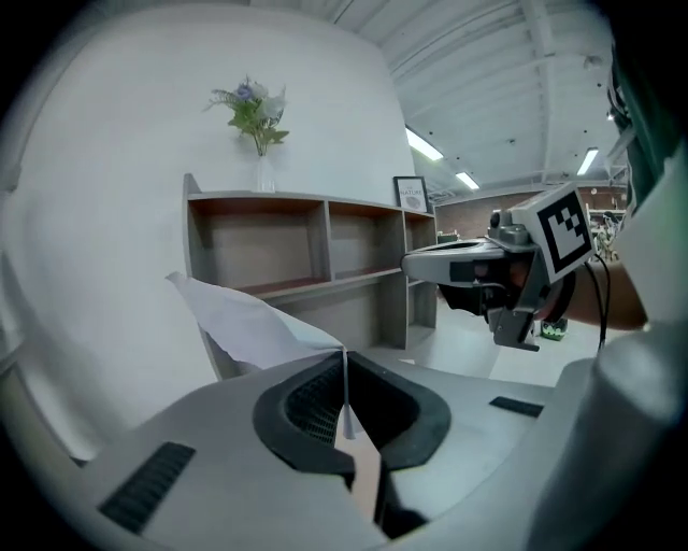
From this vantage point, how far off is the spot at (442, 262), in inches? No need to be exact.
approx. 6 inches

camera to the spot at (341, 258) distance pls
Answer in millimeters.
approx. 609 millimeters

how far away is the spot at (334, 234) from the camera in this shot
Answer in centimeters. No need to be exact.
approx. 58 centimeters

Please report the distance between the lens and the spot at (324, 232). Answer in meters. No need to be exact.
approx. 0.43 meters

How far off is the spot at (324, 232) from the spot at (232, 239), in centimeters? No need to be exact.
approx. 26 centimeters

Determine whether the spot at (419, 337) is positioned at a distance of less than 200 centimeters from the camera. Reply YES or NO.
YES

